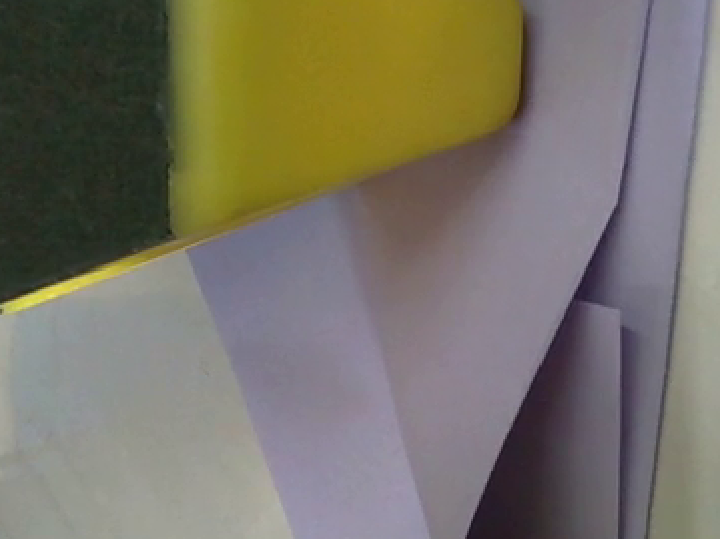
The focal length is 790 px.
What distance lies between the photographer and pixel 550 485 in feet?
0.271

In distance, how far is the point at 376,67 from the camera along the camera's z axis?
0.069m

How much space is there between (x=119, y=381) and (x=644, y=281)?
138mm

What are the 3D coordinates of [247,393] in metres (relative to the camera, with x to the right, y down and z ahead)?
(-0.019, 0.021, 0.136)

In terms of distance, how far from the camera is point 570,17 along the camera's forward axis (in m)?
0.081

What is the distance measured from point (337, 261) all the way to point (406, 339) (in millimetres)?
18

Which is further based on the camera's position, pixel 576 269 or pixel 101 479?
pixel 101 479

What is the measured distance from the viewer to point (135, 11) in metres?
0.059

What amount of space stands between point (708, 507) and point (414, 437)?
40mm

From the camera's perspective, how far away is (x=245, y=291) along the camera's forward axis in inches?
5.34

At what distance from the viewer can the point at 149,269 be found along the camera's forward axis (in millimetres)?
168

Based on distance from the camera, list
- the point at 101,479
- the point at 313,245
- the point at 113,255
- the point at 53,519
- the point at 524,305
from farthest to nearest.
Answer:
the point at 53,519, the point at 101,479, the point at 313,245, the point at 524,305, the point at 113,255

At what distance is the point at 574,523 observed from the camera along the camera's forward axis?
8.0 centimetres

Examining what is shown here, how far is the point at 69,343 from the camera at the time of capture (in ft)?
0.687

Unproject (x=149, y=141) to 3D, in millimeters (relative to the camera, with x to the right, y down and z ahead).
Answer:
(-15, -9, 61)

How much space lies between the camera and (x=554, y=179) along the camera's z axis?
0.271 ft

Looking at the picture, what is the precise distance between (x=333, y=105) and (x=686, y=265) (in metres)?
0.035

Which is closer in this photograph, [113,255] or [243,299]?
[113,255]

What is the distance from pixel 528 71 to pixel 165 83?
42 millimetres

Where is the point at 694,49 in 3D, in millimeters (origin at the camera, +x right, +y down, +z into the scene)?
(30, -20, 70)

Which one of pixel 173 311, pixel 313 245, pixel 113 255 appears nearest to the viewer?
pixel 113 255

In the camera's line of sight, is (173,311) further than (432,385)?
Yes
